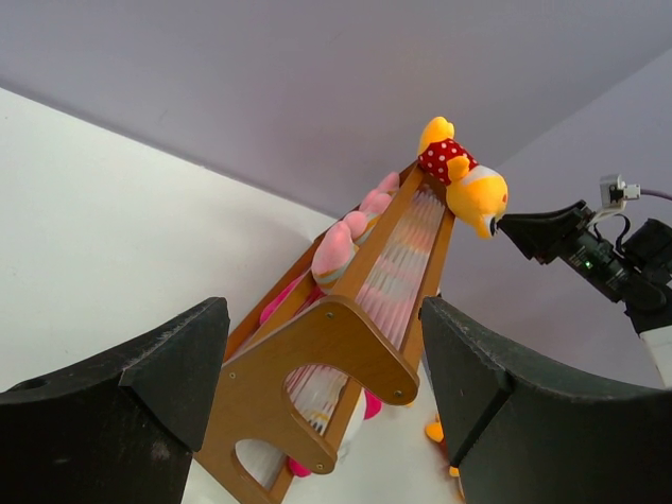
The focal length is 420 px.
Prompt: which of the spot at (185, 20) and the spot at (509, 247) does the camera see from farther away
Answer in a sentence.
Response: Out of the spot at (185, 20) and the spot at (509, 247), the one further from the camera is the spot at (509, 247).

Prompt: I want to know how far the spot at (302, 428) is from the camera. I need it in cm. Round it. Answer in a sentence.
Response: Measured from the camera, the spot at (302, 428) is 39 cm away.

Prompt: Is the spot at (212, 209) farther from the camera than the spot at (333, 446), or is it the other way around? Answer in a sentence.
Response: Of the spot at (212, 209) and the spot at (333, 446), the one with the larger depth is the spot at (212, 209).

Prompt: Of the spot at (364, 94) and the spot at (210, 316), which lies nearer to the camera? Answer in a sentence.
Response: Checking the spot at (364, 94) against the spot at (210, 316), the one with less depth is the spot at (210, 316).

Prompt: How far is it from the spot at (210, 316) over to the spot at (333, 446)? I need it in cm. Round it. Answer in a sentence.
Response: The spot at (210, 316) and the spot at (333, 446) are 35 cm apart.

